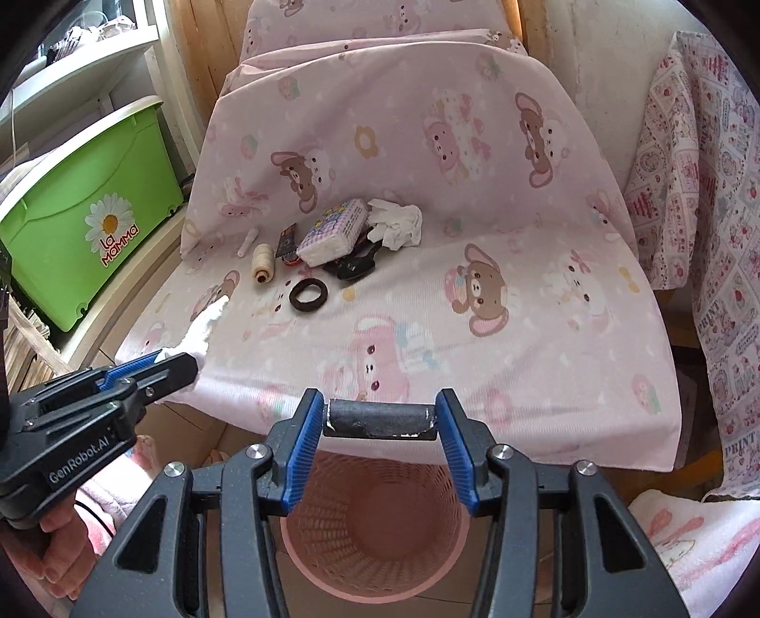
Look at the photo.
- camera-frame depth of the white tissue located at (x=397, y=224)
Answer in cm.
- 26.8 cm or so.
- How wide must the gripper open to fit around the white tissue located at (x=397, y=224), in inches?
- Best guess: 2.1 in.
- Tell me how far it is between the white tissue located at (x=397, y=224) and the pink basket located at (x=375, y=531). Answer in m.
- 0.510 m or so.
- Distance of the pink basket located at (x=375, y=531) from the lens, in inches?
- It's roughly 17.2 in from the lens.
